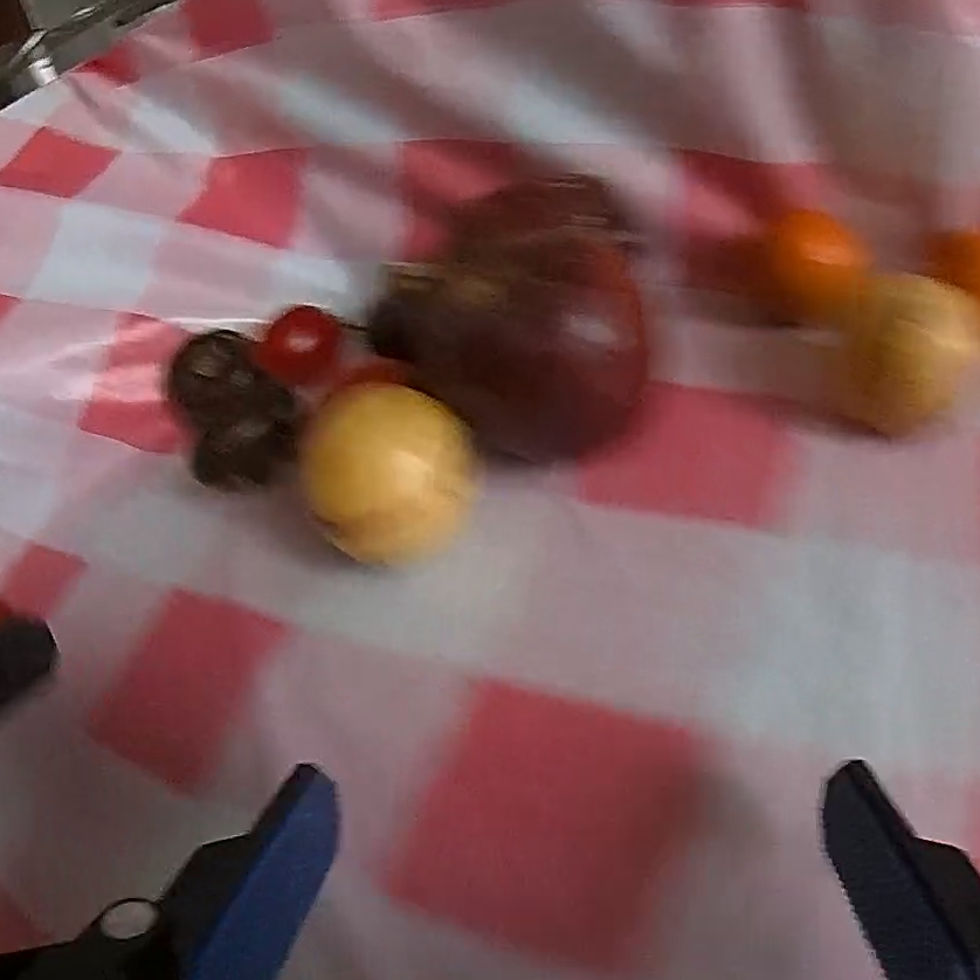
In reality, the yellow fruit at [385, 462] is 0.044 meters wide.
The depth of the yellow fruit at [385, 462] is 0.162 meters.
